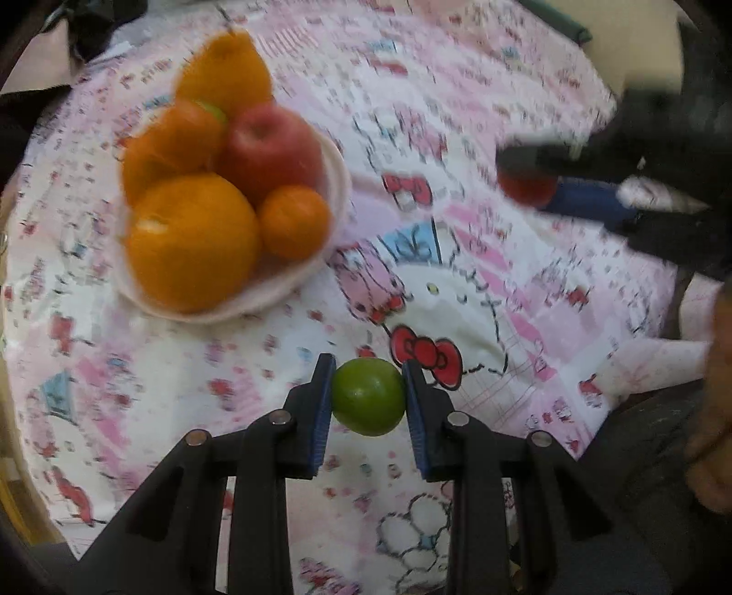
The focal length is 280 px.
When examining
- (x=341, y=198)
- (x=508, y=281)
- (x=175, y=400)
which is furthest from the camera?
(x=508, y=281)

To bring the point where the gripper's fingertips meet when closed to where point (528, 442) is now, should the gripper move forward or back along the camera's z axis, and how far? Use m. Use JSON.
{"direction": "back", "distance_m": 0.066}

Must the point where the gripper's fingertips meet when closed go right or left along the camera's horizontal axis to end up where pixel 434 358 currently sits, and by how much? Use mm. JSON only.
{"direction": "right", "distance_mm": 50}

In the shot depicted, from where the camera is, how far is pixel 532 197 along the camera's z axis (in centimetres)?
11.0

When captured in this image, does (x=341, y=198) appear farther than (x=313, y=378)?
Yes

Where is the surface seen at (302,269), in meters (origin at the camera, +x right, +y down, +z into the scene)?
(-0.043, -0.016, 0.181)

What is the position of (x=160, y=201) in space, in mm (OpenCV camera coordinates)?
(-123, -54, 127)

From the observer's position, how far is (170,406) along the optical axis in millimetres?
150

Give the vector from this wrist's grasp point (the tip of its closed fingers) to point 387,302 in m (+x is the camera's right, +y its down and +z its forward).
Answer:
(0.015, -0.028, 0.081)

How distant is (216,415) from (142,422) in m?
0.065

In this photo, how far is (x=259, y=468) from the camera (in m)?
0.057

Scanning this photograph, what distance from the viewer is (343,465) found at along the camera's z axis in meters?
0.162

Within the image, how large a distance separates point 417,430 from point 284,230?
0.440 ft

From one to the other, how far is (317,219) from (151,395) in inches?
6.87

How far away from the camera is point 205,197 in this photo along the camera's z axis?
5.29 inches

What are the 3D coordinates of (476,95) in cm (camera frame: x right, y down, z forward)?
(16.4, -29.7, 32.6)

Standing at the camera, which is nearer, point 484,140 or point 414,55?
point 484,140

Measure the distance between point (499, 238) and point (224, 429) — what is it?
0.914 ft

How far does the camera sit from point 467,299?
0.221 metres

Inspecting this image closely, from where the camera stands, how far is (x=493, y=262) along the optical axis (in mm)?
236

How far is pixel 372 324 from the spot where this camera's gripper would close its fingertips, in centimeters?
7.5

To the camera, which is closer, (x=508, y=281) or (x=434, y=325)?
(x=434, y=325)

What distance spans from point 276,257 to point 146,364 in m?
0.130

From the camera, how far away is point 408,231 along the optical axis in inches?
9.28

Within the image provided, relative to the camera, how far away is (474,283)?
0.227 m

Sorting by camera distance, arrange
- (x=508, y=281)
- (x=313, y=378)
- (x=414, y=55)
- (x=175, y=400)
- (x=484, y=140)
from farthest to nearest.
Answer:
(x=414, y=55) > (x=484, y=140) > (x=508, y=281) > (x=175, y=400) > (x=313, y=378)

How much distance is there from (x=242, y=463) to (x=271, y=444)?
11 mm
